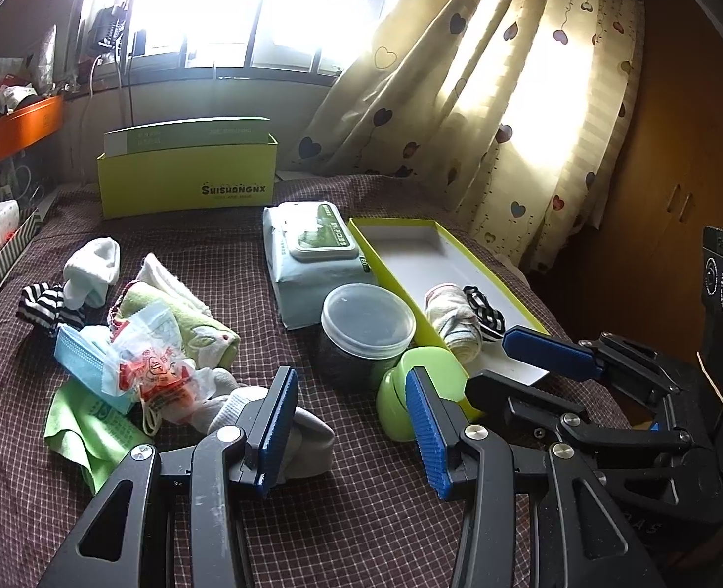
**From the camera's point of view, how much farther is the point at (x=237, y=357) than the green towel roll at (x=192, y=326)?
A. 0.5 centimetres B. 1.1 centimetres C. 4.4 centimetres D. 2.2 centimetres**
C.

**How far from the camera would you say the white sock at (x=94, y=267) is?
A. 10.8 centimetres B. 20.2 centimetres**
B.

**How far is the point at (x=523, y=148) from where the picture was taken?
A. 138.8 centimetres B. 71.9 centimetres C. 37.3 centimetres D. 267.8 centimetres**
B.

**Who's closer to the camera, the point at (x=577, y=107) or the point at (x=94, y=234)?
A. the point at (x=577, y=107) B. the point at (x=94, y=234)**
B.

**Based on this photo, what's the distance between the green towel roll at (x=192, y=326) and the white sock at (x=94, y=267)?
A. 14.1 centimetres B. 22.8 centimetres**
A.

